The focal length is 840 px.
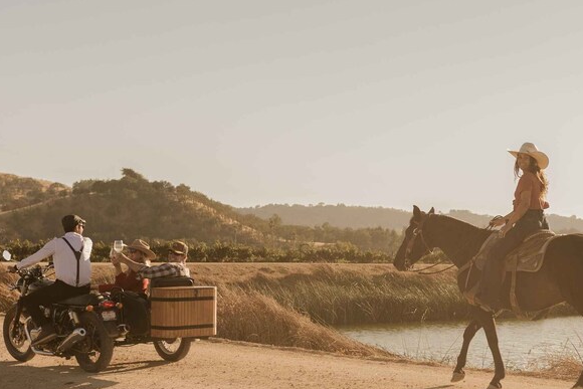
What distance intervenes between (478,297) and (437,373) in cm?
221

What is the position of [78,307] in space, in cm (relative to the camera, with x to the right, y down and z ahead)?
(-310, 164, 1214)

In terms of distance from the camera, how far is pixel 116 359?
13490 mm

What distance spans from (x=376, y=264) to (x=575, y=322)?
12158 millimetres

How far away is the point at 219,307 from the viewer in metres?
19.0

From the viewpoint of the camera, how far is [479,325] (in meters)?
11.9

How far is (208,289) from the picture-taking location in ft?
41.6

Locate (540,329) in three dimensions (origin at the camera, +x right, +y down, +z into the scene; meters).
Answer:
(8.92, 4.83, 30.27)

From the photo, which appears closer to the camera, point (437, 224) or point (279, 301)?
point (437, 224)

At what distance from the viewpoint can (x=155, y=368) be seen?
41.7ft

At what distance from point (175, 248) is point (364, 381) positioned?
3510 mm

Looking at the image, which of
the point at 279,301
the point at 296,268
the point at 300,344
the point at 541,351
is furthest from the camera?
the point at 296,268

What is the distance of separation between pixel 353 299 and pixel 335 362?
19.6 metres

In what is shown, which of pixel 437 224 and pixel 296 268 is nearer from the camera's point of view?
pixel 437 224

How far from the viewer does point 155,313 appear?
40.3 ft

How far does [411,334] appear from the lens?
2864 cm

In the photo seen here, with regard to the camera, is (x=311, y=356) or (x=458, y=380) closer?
(x=458, y=380)

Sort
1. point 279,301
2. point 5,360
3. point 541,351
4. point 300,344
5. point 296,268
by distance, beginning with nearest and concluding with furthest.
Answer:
point 5,360 < point 300,344 < point 541,351 < point 279,301 < point 296,268

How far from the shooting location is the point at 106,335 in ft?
39.3

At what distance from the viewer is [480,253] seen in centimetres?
1186

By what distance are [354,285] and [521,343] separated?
36.7ft

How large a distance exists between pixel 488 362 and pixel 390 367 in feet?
18.5

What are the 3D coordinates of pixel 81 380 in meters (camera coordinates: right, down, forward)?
(-2.93, 2.60, 11.65)
